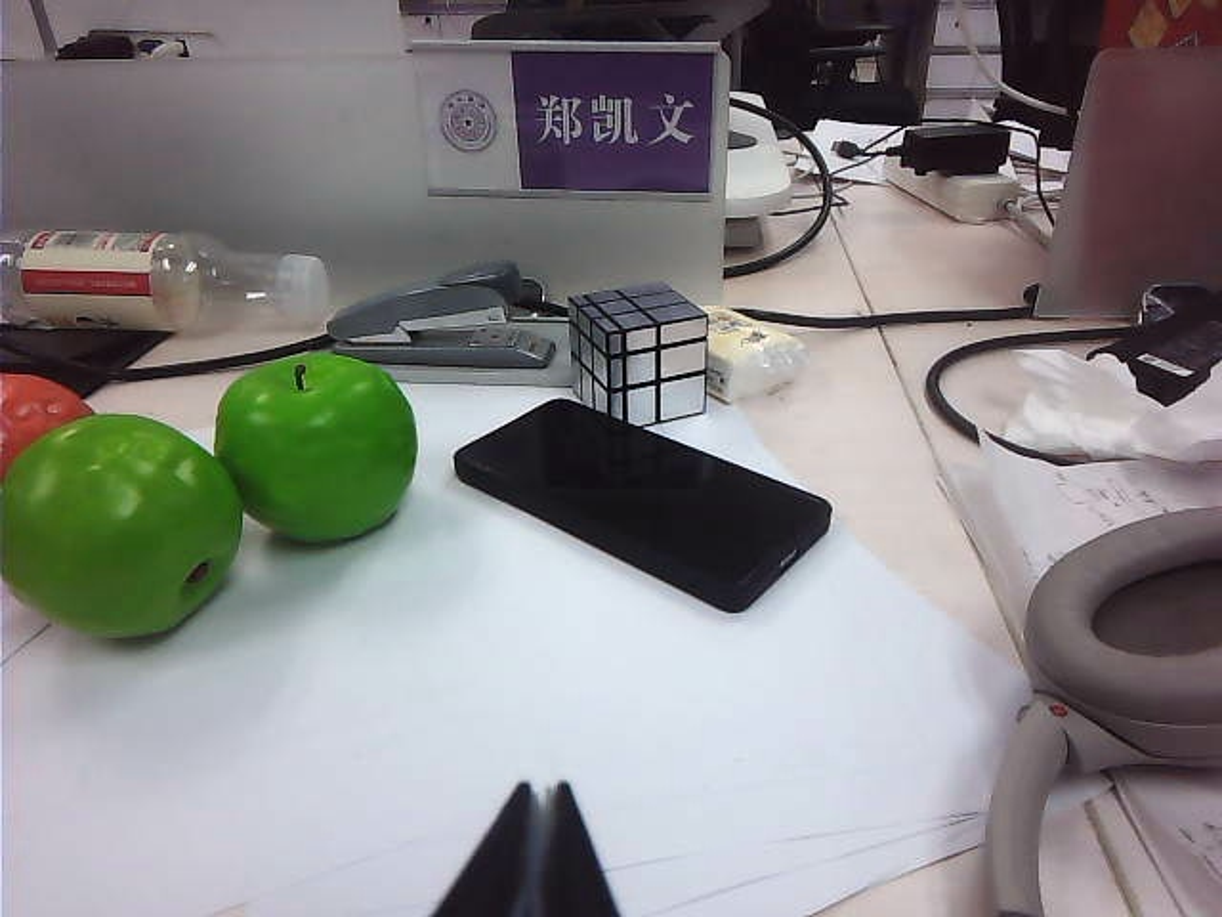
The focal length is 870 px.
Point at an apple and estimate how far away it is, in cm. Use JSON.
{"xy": [316, 428], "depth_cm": 33.9}
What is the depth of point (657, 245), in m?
0.566
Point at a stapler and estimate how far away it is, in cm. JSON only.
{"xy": [451, 319], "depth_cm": 51.6}
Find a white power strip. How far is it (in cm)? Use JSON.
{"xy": [974, 199], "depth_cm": 75.5}
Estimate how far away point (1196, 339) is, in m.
0.480
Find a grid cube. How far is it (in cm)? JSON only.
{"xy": [638, 339], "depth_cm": 43.5}
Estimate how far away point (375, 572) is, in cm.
36.0
